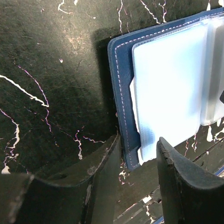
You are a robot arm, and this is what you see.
Along the approach axis only, how far from the fingertips to the card holder at column 170, row 79 (metres)? A rough figure will do. Return JSON.
Answer:
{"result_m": 0.02}
Relative to my gripper, is the card holder at column 170, row 79 on the left or the right? Return JSON.
Answer:
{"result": "right"}
